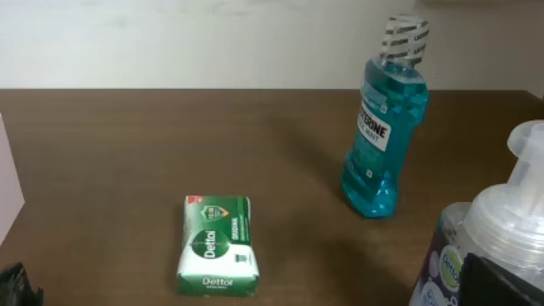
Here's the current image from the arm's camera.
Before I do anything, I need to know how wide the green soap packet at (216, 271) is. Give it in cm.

4.9

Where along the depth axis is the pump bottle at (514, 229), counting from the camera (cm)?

19.2

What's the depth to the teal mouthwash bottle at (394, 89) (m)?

0.328

